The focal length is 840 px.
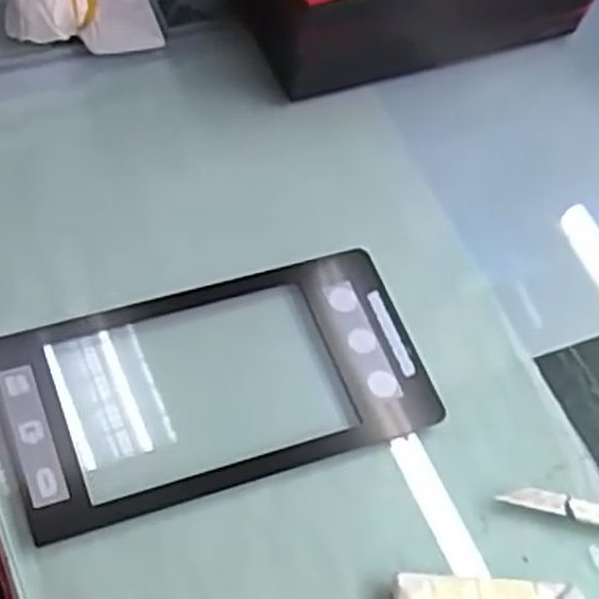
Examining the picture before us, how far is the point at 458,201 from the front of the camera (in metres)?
0.609

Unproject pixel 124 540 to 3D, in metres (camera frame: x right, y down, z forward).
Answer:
(-0.076, 0.104, 0.348)

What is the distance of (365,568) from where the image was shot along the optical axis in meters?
0.363

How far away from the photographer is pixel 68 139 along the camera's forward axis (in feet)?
1.506

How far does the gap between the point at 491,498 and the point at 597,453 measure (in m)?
0.066

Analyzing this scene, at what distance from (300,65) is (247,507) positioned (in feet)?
0.799

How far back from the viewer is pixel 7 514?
0.343 meters

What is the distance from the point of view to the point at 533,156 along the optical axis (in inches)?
23.34

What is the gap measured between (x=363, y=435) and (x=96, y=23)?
27.0cm

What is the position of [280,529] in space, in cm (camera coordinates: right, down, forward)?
(-0.8, 10.2, 36.3)

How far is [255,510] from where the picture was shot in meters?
0.364

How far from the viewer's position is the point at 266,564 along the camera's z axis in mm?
355

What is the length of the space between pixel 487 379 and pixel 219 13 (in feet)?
0.887

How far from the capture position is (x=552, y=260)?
0.648 metres

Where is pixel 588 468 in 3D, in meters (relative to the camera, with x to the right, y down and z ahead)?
(0.139, 0.084, 0.418)

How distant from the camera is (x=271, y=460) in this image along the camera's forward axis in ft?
1.229
